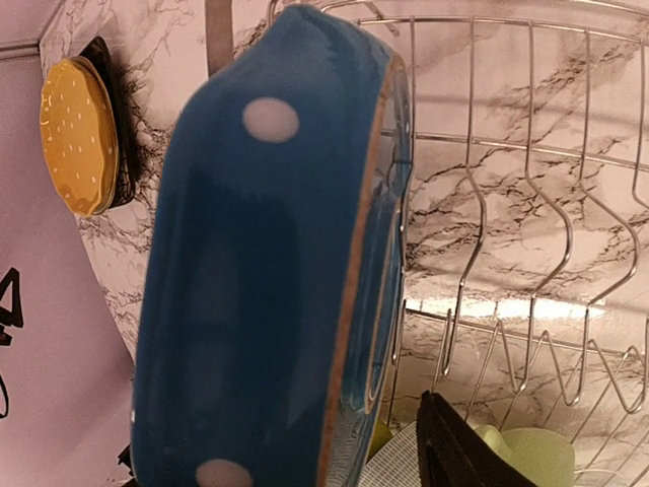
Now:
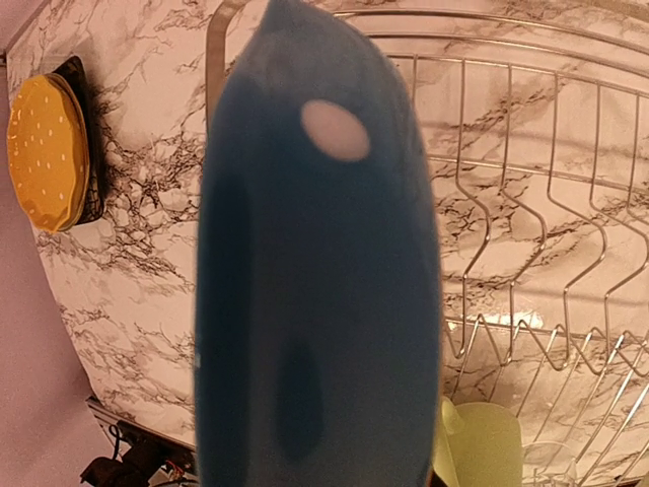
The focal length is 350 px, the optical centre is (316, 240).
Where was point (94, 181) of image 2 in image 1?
[125, 162]
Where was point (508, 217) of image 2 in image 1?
[581, 201]
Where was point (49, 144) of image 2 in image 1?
[79, 128]
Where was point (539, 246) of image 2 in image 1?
[616, 237]
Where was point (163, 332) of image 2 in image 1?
hidden
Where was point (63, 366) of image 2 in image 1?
[108, 347]
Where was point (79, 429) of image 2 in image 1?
[123, 408]
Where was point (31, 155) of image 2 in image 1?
[64, 140]
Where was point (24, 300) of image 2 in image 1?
[68, 283]
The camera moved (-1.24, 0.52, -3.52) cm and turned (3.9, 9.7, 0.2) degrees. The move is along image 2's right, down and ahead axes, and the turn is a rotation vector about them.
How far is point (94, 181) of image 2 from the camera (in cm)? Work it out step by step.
In image 1: (125, 162)
Lens distortion: too large to triangulate
Depth ≈ 32.2 cm
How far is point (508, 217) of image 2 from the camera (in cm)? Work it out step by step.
In image 1: (581, 201)
Lens distortion: too large to triangulate
Depth ≈ 21.8 cm
